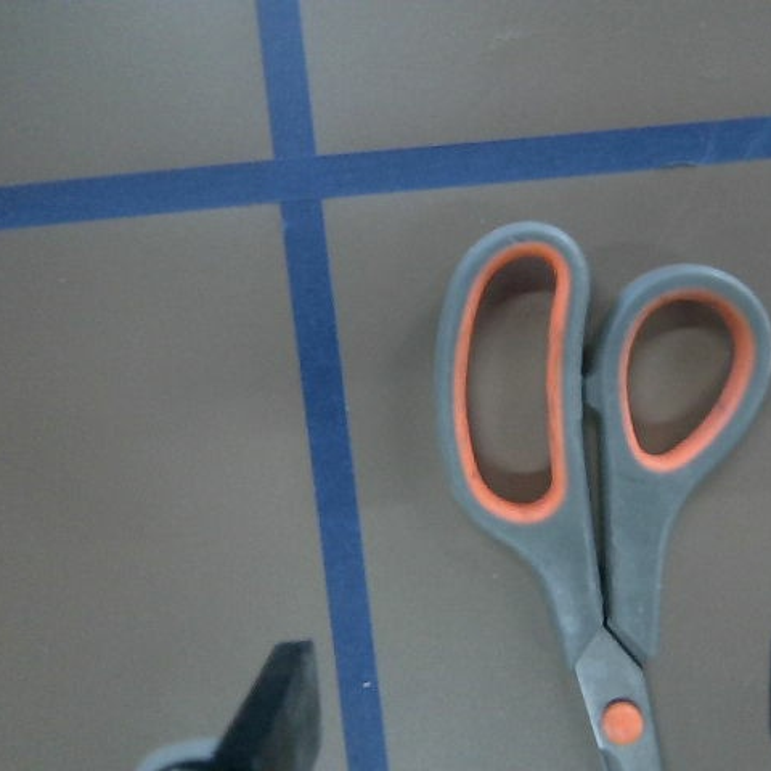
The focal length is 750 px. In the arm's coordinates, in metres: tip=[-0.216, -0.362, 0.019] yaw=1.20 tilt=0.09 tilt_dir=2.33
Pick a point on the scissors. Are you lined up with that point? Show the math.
Scissors: at (606, 633)
Going straight down, the gripper lands at: (528, 615)
Gap right in the picture ≈ 0.018 m
Gap up in the picture ≈ -0.003 m
Picture right, in the arm's axes = (cos(yaw), sin(yaw)) = (cos(1.20), sin(1.20)) = (0.362, 0.932)
Picture up, in the arm's axes = (-sin(yaw), cos(yaw)) = (-0.932, 0.362)
Move = gap right · picture right + gap up · picture up = 0.018 · (0.362, 0.932) + (-0.003) · (-0.932, 0.362) = (0.009, 0.016) m
New position = tip + move = (-0.216, -0.362) + (0.009, 0.016) = (-0.207, -0.346) m
Length of the move = √(0.009² + 0.016²) = 0.018 m
Lined up (within 0.02 m)? 0.018 < 0.02, so yes
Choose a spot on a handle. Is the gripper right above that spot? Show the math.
Handle: at (546, 529)
Going straight down, the gripper lands at: (528, 615)
Gap right in the picture ≈ 0.005 m
Gap up in the picture ≈ 0.023 m
Picture right, in the arm's axes = (cos(yaw), sin(yaw)) = (cos(1.20), sin(1.20)) = (0.362, 0.932)
Picture up, in the arm's axes = (-sin(yaw), cos(yaw)) = (-0.932, 0.362)
Move = gap right · picture right + gap up · picture up = 0.005 · (0.362, 0.932) + 0.023 · (-0.932, 0.362) = (-0.020, 0.013) m
New position = tip + move = (-0.216, -0.362) + (-0.020, 0.013) = (-0.236, -0.349) m
Length of the move = √((-0.020)² + 0.013²) = 0.024 m
Lined up (within 0.02 m)? 0.024 ≥ 0.02, so no
